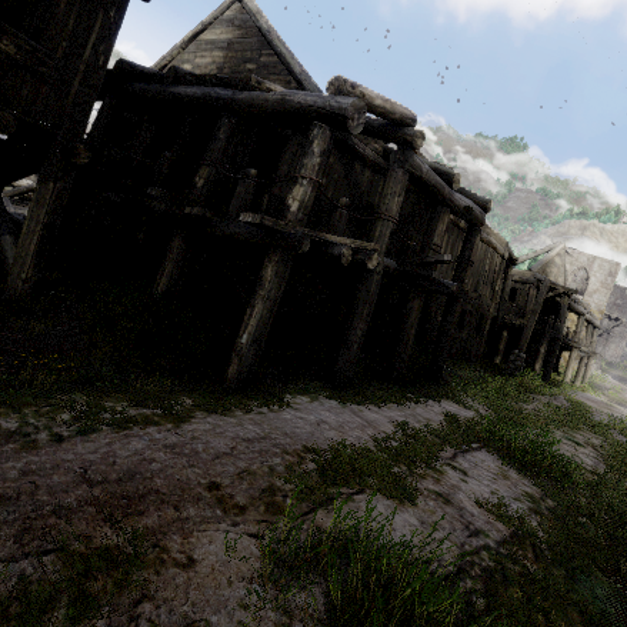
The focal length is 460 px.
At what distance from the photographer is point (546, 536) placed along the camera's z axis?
211 inches

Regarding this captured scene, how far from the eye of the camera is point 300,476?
482 centimetres

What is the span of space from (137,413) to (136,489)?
49.2 inches

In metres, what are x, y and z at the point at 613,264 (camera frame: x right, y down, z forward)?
(29.18, -4.72, 40.84)

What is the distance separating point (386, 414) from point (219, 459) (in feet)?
11.8

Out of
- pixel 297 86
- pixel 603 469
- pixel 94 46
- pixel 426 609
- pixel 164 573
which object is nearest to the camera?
pixel 426 609

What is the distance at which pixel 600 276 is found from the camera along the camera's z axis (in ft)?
136

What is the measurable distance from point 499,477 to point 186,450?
4471 millimetres

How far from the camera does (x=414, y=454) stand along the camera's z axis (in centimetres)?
629

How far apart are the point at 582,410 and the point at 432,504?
13500mm

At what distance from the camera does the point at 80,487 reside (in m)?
3.91

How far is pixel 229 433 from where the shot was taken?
17.2ft

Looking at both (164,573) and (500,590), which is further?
(500,590)

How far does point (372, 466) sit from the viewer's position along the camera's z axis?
566cm

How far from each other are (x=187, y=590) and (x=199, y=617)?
214mm

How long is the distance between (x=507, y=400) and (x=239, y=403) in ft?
27.0

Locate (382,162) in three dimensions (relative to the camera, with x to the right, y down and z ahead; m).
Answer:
(1.86, -4.06, 11.68)

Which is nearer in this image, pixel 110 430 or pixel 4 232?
pixel 110 430

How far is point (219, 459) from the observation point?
4743 millimetres

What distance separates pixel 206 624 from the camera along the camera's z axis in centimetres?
305

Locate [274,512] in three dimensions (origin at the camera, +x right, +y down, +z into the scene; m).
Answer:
(-0.30, 1.69, 4.24)

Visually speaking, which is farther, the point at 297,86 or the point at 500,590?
the point at 297,86

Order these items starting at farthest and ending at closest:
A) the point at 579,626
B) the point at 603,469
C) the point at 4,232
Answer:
the point at 603,469 → the point at 4,232 → the point at 579,626
